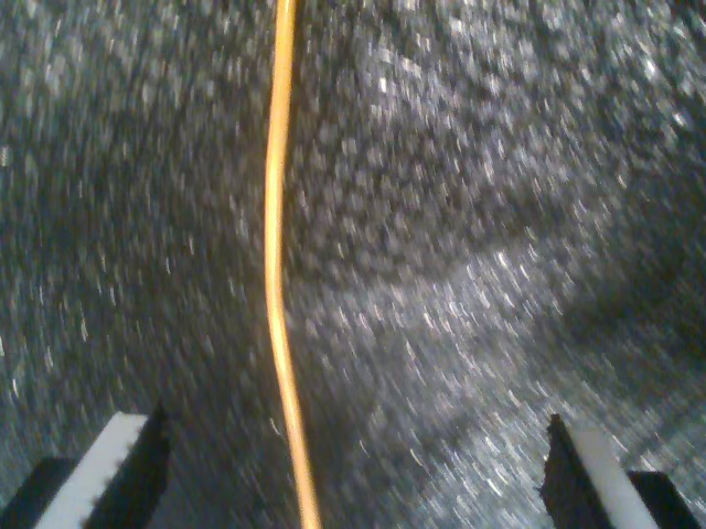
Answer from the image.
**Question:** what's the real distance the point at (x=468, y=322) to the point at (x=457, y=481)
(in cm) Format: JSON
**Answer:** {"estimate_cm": 6.6}

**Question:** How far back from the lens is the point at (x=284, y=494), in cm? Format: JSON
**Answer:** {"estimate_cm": 26.8}

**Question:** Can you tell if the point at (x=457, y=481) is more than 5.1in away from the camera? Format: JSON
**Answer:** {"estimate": true}

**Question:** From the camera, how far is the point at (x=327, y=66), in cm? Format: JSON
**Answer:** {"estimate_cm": 22.5}

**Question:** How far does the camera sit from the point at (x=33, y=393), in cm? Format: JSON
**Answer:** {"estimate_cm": 25.5}

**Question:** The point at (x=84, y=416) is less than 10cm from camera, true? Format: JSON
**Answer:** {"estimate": false}

